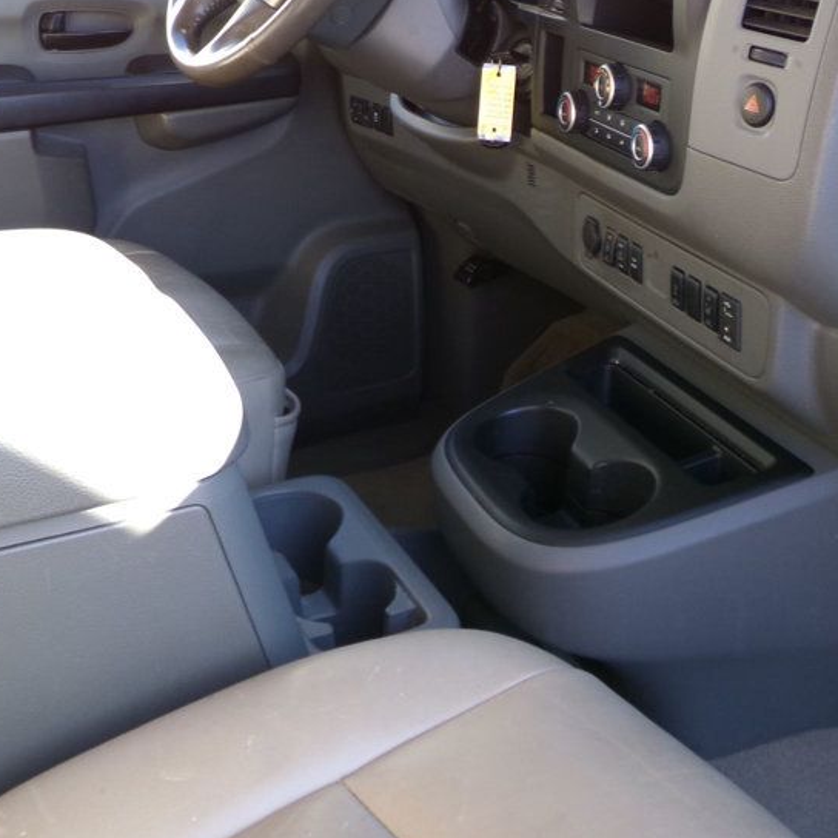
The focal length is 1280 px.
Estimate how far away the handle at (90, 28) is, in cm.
163.0
